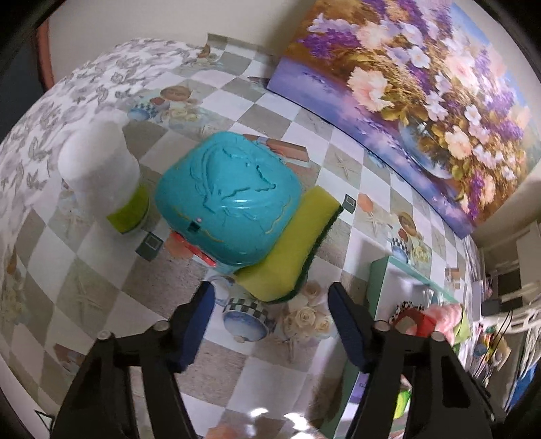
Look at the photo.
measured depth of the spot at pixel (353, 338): 7.9 centimetres
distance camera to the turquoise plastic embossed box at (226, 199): 11.5 centimetres
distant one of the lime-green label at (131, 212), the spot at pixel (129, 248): the spot at pixel (129, 248)
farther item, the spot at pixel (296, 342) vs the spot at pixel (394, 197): the spot at pixel (394, 197)
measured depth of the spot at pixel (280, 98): 30.6 centimetres
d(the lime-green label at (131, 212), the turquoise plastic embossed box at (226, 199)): 8.8 centimetres
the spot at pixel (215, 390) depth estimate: 14.5 centimetres
